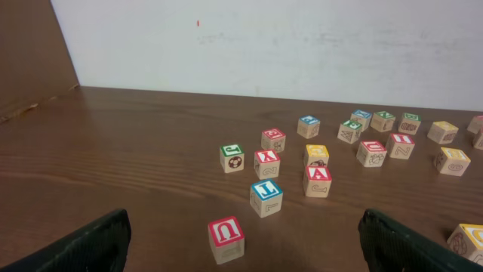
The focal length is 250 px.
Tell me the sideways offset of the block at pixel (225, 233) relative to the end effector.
1.7 cm to the left.
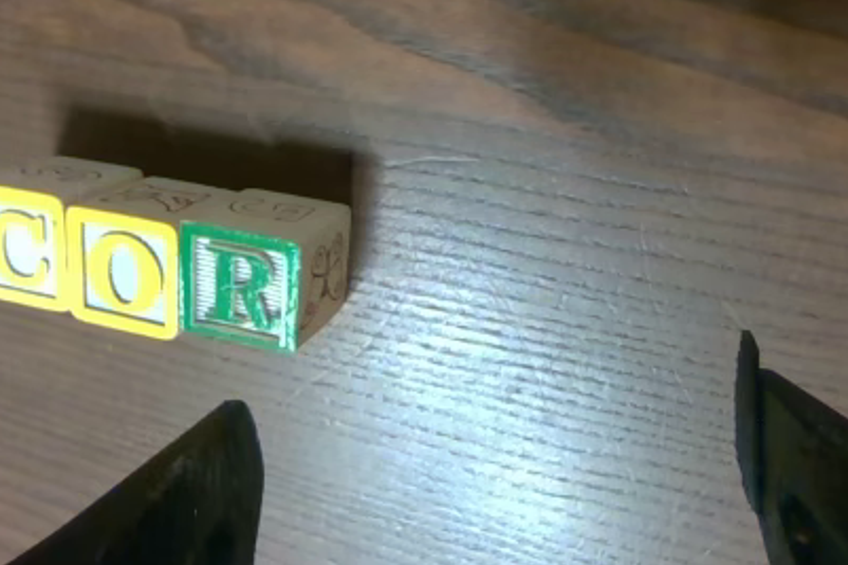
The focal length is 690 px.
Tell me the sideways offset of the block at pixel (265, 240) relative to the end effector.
4.7 cm to the left.
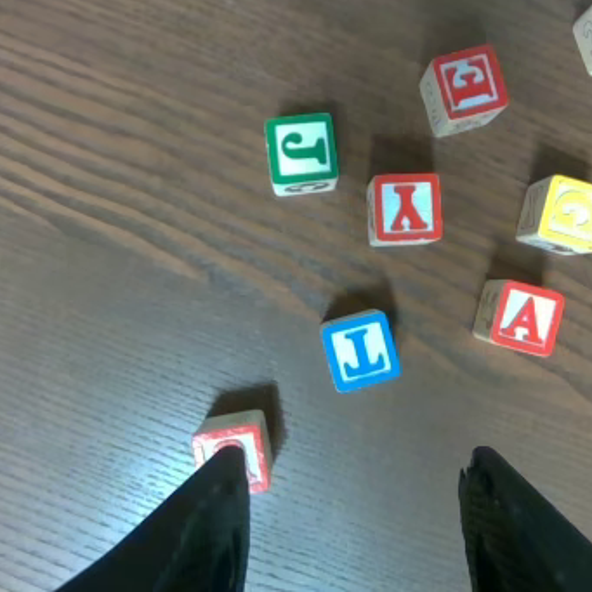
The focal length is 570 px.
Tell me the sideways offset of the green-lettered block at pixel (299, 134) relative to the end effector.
2.3 cm to the left.
